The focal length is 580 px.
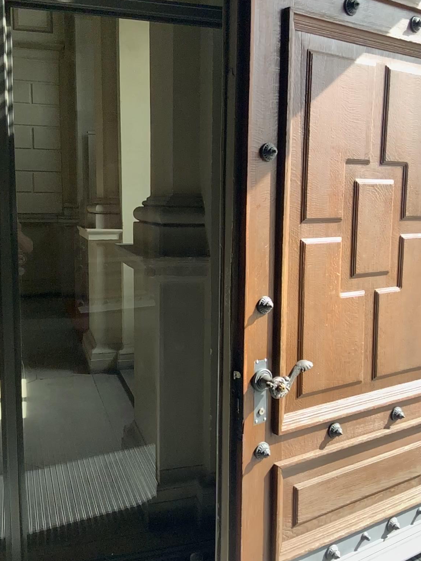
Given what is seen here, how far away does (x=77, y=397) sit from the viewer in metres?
4.66

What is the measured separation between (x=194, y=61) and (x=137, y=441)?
2.14m

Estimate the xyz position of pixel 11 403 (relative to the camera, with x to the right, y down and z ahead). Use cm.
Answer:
(-77, 48, 229)

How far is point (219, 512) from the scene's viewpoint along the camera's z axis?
6.90 ft

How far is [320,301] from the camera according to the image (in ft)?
7.12

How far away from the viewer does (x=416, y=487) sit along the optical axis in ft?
8.65

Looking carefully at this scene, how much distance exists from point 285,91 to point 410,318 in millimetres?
1141

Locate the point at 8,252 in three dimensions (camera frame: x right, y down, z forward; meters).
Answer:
(-0.78, -0.11, 2.25)

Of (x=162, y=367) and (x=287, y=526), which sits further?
(x=162, y=367)

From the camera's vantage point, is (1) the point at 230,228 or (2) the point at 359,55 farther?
(2) the point at 359,55

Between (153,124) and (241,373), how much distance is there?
1.72m

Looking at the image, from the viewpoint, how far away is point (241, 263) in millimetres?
1963

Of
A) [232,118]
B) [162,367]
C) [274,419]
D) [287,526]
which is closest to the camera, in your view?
[232,118]

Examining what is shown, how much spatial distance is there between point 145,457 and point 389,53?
232 cm

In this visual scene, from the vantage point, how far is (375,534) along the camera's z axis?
2.47m

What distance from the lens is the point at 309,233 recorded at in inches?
82.5

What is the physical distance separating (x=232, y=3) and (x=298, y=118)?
16.9 inches

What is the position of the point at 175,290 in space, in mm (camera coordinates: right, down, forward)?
(-172, 52, 2876)

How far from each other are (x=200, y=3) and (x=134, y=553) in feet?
8.15

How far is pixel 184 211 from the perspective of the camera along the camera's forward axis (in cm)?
281

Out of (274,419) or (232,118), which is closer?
(232,118)

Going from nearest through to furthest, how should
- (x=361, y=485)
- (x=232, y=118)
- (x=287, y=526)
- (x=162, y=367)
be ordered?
(x=232, y=118) → (x=287, y=526) → (x=361, y=485) → (x=162, y=367)

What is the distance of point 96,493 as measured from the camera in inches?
124
